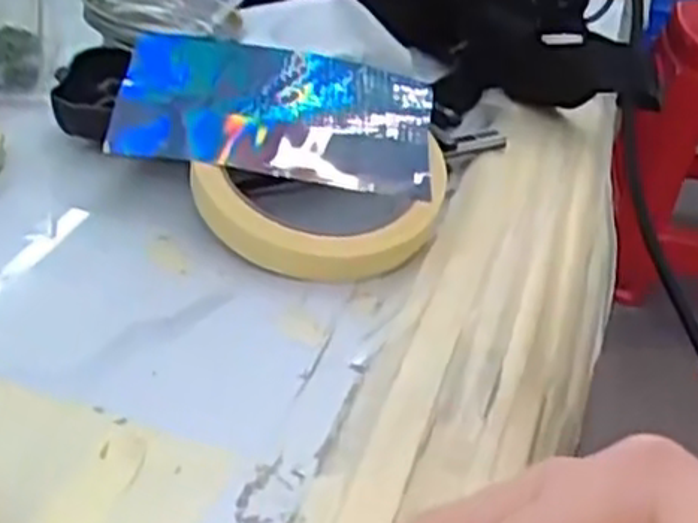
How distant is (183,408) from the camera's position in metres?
0.295

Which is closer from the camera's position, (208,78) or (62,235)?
(62,235)

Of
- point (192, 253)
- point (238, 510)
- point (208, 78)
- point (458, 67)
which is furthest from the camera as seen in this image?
point (458, 67)

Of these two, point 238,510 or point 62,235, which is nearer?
point 238,510

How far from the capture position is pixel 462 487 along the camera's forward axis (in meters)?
0.282

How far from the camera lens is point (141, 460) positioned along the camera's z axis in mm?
275

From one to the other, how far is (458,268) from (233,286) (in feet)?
0.270

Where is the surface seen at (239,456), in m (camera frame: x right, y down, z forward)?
(-0.031, 0.056, 0.281)

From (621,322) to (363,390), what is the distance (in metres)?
1.558

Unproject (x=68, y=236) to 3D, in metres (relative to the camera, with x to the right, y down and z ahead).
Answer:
(-0.104, -0.009, 0.364)

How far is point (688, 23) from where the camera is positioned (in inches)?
69.47

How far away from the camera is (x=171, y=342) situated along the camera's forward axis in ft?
1.053

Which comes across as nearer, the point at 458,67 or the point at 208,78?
the point at 208,78

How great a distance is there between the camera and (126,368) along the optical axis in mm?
309

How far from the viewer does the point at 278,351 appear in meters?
0.325

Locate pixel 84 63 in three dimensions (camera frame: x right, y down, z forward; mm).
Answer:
(-120, -90, 445)

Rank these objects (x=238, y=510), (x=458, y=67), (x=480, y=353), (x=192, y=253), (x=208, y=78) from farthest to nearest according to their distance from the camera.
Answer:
(x=458, y=67) → (x=208, y=78) → (x=192, y=253) → (x=480, y=353) → (x=238, y=510)

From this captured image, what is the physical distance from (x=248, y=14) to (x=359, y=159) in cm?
17.0

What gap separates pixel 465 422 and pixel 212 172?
0.443 ft

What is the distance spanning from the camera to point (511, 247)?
37.8 cm

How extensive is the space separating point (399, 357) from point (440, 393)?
0.066 feet

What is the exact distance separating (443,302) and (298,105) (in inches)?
4.13

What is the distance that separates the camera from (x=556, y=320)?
353 mm
